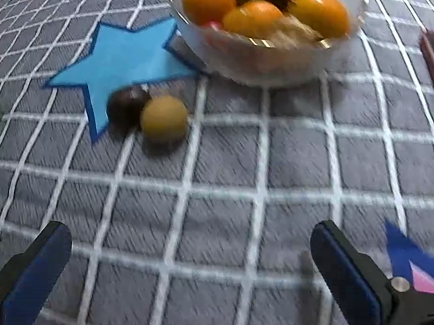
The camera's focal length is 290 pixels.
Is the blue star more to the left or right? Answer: left
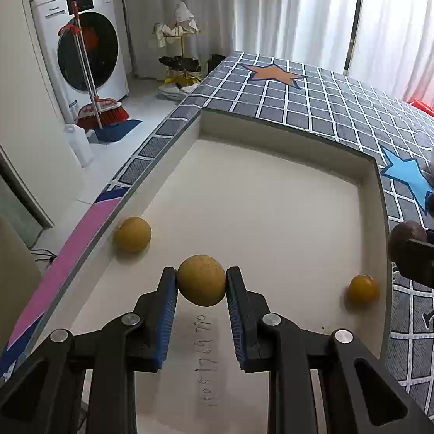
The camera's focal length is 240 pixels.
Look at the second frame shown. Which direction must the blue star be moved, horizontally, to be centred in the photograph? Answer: left
